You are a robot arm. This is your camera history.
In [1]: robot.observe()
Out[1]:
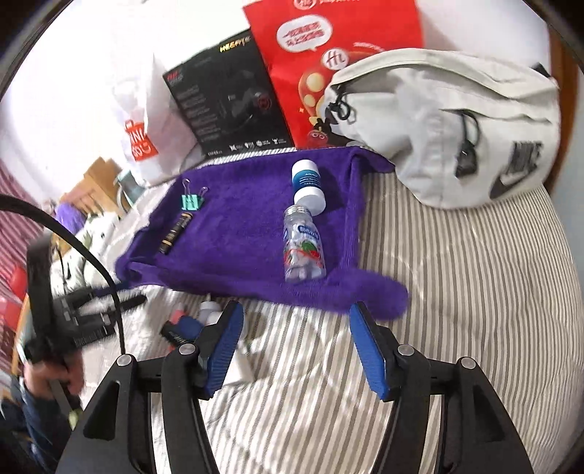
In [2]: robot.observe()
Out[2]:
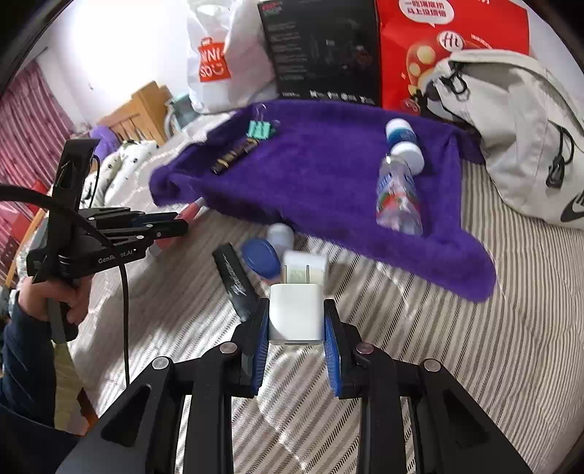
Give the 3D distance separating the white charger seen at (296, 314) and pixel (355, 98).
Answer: 38.2 centimetres
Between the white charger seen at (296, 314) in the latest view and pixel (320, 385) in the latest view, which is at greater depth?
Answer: pixel (320, 385) in the latest view
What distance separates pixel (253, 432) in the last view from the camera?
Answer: 11.8 centimetres
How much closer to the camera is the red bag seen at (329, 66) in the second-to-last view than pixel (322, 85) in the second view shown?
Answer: 10.5 centimetres
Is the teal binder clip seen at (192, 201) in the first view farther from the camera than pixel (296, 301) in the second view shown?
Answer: yes
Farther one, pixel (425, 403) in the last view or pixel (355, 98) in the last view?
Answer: pixel (355, 98) in the last view
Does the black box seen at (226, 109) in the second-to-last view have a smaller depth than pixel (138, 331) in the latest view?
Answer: no
